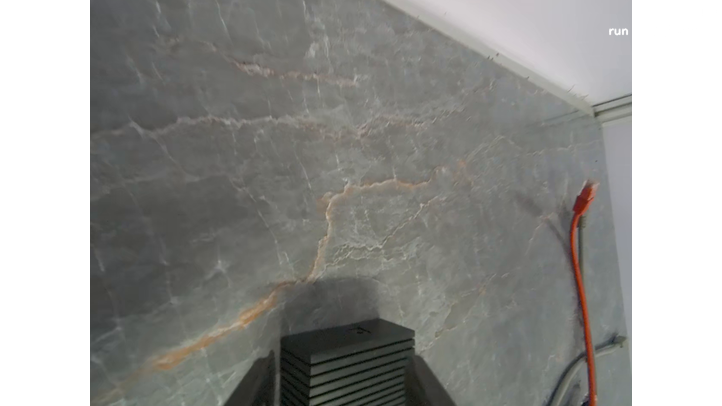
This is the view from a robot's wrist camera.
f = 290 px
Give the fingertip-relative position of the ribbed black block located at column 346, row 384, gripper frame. right: 0.2 inches, then down: 1.3 inches, then forward: 0.8 inches
